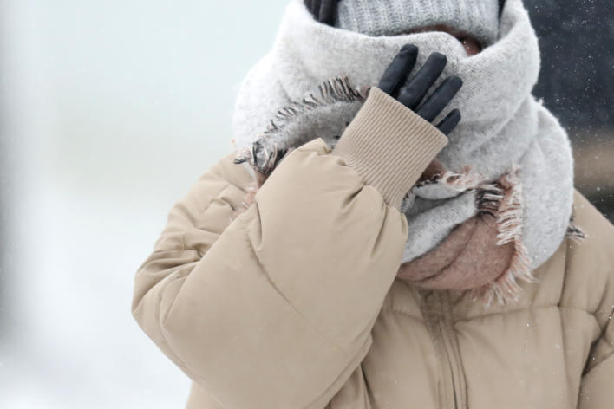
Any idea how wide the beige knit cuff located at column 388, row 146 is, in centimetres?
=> 9.7 centimetres
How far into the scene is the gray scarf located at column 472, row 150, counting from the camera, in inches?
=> 48.8 inches
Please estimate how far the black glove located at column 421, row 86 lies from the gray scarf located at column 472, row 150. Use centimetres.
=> 13.5 centimetres
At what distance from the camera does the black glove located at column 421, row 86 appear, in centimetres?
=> 113.6 centimetres
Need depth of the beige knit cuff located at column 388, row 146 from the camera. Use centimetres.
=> 111.5 centimetres
